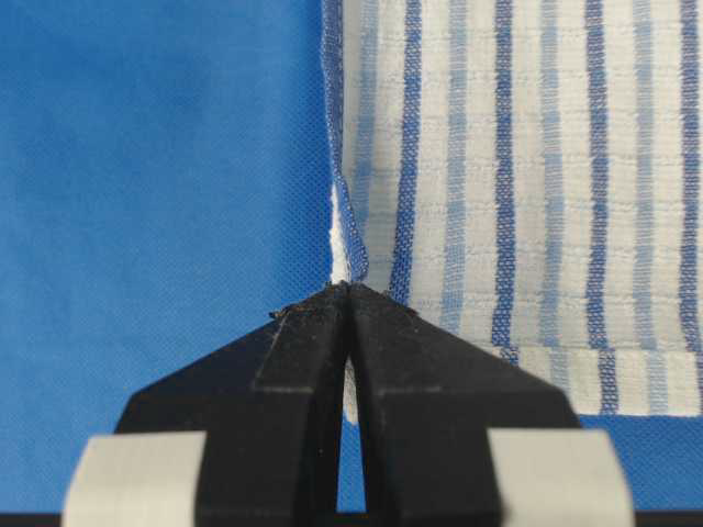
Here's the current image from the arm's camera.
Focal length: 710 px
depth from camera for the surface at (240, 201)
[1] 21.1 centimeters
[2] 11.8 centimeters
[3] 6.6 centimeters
1
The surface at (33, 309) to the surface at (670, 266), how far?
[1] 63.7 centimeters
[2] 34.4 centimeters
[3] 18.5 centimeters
3
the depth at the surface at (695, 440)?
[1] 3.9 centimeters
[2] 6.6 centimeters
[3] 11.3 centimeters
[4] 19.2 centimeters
4
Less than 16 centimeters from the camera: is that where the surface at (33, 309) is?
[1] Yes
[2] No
2
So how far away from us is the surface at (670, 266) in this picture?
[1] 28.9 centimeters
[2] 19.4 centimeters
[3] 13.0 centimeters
2
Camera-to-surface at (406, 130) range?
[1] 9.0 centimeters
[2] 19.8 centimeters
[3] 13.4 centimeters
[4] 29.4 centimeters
2
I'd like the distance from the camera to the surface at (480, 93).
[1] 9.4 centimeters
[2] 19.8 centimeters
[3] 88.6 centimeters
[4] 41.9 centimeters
2
